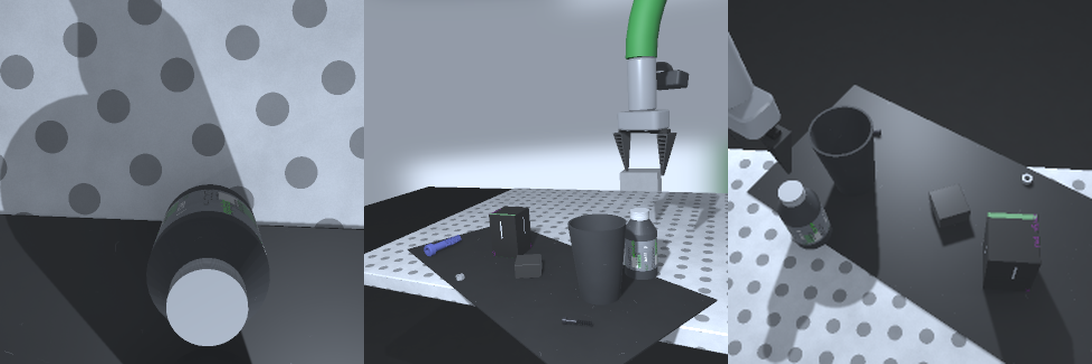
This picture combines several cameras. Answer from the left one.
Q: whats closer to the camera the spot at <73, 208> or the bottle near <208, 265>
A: the bottle near <208, 265>
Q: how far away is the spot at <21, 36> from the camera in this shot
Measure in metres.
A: around 0.293 m
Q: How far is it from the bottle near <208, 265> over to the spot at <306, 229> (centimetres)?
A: around 11.8 cm
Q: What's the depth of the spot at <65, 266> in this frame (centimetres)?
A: around 31.2 cm
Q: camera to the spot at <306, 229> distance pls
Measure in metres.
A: around 0.301 m
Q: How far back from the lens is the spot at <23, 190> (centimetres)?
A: around 30.8 cm
